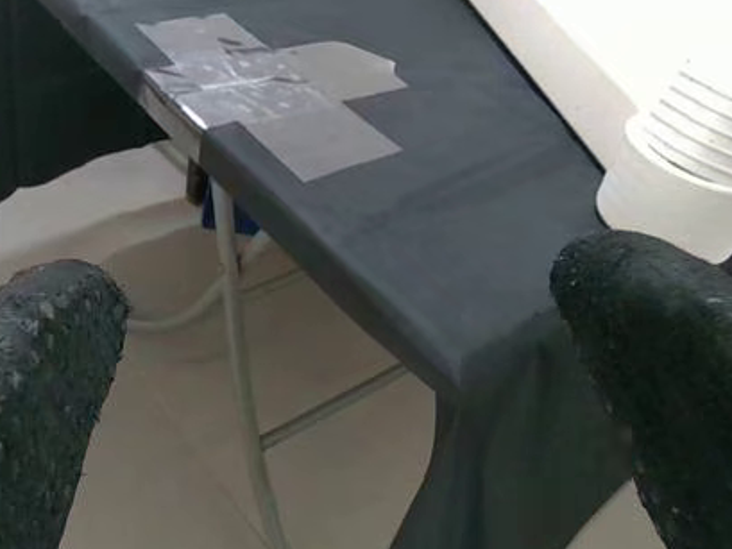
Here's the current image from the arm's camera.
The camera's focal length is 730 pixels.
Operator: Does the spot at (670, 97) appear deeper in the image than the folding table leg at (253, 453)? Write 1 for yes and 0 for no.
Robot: 0
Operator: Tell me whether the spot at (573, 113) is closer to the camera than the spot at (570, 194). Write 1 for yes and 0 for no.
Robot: 0
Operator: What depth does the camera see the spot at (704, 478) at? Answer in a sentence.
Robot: From the viewpoint of this photo, the spot at (704, 478) is 76 millimetres away.
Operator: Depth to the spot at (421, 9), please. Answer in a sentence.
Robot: The z-distance from the camera to the spot at (421, 9) is 434 millimetres.
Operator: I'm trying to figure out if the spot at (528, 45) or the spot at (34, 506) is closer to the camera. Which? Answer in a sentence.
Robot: Checking the spot at (528, 45) against the spot at (34, 506), the one with less depth is the spot at (34, 506).
